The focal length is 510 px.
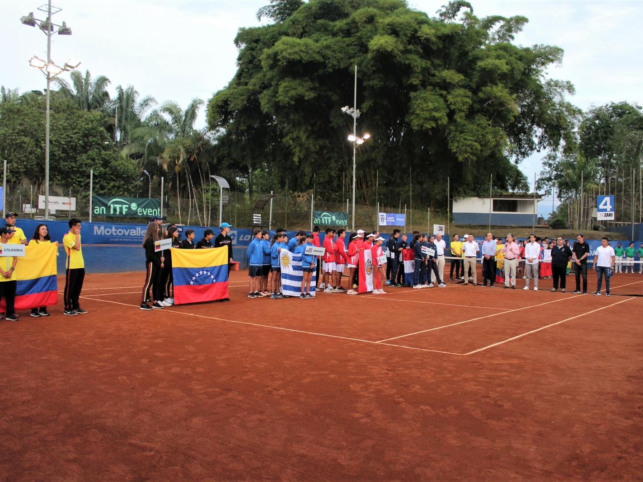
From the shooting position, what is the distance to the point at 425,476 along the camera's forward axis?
348cm

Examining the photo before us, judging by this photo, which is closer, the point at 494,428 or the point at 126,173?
the point at 494,428

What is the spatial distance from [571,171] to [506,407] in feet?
170

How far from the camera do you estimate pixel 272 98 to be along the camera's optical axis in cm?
3420

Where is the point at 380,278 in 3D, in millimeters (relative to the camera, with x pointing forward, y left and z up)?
(14840, -1726, -1101)

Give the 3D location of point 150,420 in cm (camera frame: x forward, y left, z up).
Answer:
(433, 146, -154)

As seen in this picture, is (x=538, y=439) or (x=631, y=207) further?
(x=631, y=207)

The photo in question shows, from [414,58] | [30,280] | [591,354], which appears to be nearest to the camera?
[591,354]

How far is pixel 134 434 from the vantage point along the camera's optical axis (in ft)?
13.3

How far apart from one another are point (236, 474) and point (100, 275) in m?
16.3

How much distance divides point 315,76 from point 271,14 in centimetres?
1123

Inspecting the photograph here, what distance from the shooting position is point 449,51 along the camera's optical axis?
112ft

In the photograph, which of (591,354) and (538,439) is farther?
(591,354)

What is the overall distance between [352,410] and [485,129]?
30093 millimetres

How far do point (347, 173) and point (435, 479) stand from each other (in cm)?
3468

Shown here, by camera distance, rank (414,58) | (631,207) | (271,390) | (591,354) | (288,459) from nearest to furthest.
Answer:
1. (288,459)
2. (271,390)
3. (591,354)
4. (414,58)
5. (631,207)

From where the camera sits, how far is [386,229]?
31709 mm

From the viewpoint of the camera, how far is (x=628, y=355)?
23.1 ft

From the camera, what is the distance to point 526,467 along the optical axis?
3604mm

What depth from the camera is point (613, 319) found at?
10.4 metres

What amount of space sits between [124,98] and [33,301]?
147 feet

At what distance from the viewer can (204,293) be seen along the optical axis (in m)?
11.7

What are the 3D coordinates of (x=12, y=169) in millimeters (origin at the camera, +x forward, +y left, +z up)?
(28368, 17295, 4026)
